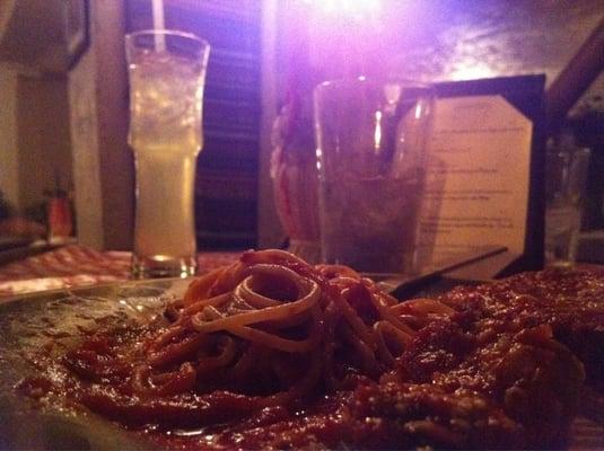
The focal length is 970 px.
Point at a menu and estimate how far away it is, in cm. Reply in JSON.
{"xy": [474, 178], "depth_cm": 104.6}
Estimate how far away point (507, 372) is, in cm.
58.1
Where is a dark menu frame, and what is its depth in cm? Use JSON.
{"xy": [535, 113], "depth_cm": 101.0}
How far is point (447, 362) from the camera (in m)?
0.611
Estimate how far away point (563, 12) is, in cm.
131.3
